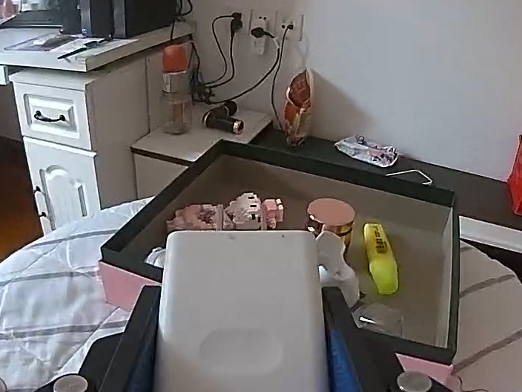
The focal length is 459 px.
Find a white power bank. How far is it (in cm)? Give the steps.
Pixel: (240, 330)
Edges: (158, 333), (324, 333)
Size in the image = 324 − 158 = 166 px
Actual size ≈ 3.7 cm
Distance from the camera = focal length × actual size / size in the image = 459 × 3.7 / 166 = 10.2 cm
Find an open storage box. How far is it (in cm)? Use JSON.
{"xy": [451, 263], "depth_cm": 36.3}
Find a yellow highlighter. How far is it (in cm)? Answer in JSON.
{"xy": [379, 260], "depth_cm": 40.4}
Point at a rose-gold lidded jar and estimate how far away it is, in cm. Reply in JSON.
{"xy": [330, 215], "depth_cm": 40.3}
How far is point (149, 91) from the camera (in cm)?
130.9
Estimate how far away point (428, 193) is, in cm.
45.8
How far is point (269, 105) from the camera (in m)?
1.47
